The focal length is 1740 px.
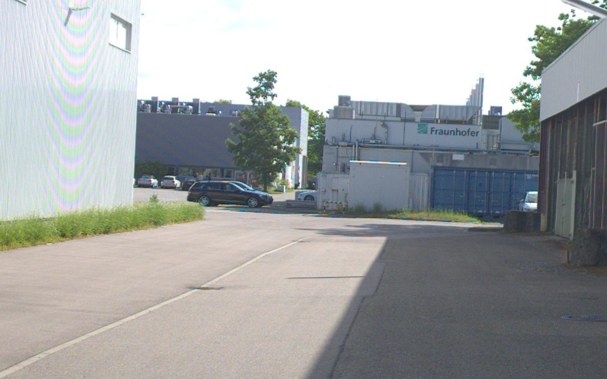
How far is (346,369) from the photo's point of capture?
14.3 meters

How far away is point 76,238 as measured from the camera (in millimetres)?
36951

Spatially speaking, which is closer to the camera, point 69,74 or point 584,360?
point 584,360

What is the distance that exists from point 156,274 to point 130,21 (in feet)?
101

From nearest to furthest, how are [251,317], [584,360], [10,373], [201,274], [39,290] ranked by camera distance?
1. [10,373]
2. [584,360]
3. [251,317]
4. [39,290]
5. [201,274]

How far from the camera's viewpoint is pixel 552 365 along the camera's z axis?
48.7 ft

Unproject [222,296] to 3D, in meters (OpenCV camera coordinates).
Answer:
(-1.10, 1.46, 23.84)

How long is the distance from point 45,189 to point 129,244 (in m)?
8.94

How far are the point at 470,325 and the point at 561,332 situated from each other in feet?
3.54

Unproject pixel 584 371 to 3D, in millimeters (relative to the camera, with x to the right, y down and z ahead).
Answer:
(2354, 1515, 14431)

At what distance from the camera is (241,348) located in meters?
16.0

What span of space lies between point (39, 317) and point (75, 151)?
30383 millimetres

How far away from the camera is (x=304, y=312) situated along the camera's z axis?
20498mm

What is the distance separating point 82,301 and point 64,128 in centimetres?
2633

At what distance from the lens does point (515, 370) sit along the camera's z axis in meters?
14.5

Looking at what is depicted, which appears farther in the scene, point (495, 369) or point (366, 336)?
point (366, 336)

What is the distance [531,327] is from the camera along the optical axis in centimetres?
1875

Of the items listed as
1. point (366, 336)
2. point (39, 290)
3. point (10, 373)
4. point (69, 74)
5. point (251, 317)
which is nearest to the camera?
point (10, 373)

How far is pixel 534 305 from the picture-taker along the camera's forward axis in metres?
22.4

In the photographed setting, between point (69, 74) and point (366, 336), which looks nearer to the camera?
point (366, 336)

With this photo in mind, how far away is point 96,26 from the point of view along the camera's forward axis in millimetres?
51066

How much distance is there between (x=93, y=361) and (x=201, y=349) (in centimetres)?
141

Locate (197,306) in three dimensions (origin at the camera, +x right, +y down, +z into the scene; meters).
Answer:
(-1.32, 1.46, 21.68)
